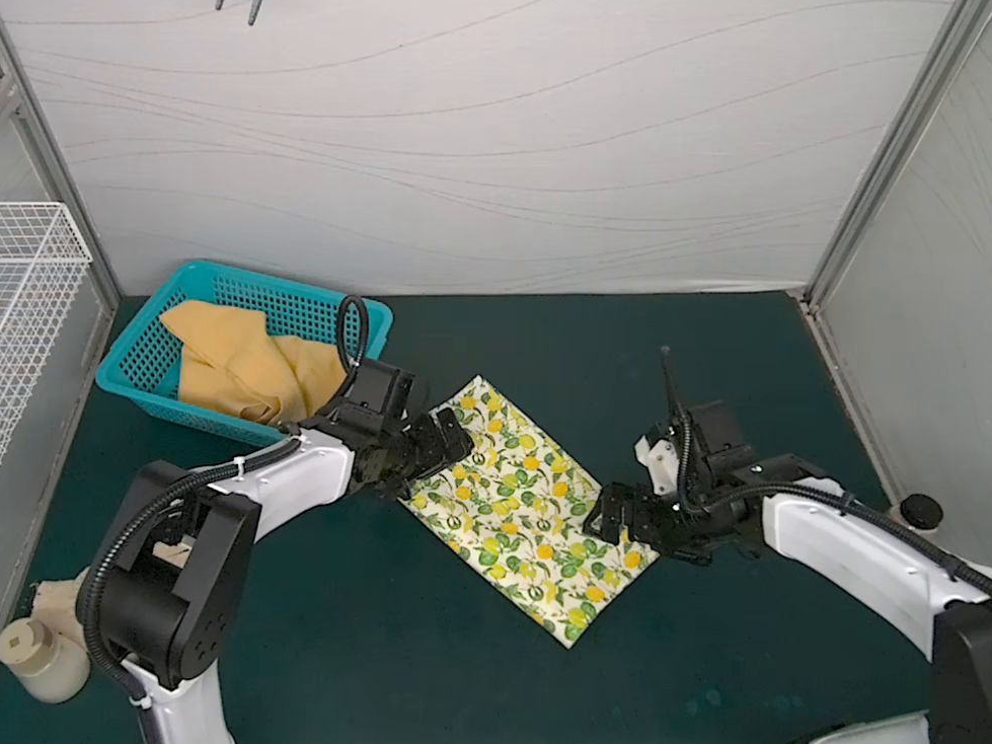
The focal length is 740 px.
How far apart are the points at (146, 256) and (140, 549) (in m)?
0.80
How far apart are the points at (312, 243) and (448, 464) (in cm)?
48.2
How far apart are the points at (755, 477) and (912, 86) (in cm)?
68.2
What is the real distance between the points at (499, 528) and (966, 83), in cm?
82.4
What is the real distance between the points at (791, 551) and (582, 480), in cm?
40.9
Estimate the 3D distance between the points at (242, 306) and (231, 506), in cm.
70.0
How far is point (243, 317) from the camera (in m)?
1.15
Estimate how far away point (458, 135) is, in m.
1.03
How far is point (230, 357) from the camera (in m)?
1.10
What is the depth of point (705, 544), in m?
0.76
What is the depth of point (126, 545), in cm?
48.0
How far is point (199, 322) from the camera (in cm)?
112.6
